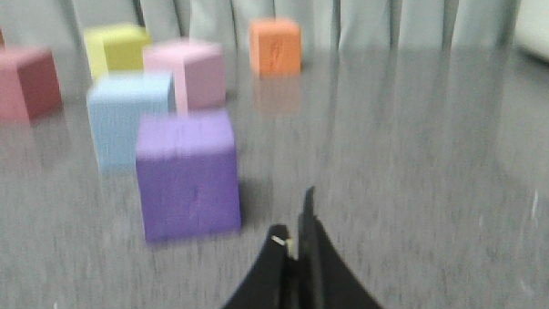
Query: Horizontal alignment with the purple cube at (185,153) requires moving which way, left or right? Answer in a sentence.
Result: I'm going with left.
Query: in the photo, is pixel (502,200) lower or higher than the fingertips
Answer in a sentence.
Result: Pixel (502,200) is higher in the photo.
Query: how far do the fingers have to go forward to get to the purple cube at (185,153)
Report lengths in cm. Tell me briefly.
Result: Close to 14.3 centimeters.
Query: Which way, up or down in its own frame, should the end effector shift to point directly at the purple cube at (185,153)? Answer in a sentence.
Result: Move the gripper down.
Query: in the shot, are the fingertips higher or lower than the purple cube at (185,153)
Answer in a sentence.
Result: In the shot, the fingertips appear lower than the purple cube at (185,153).
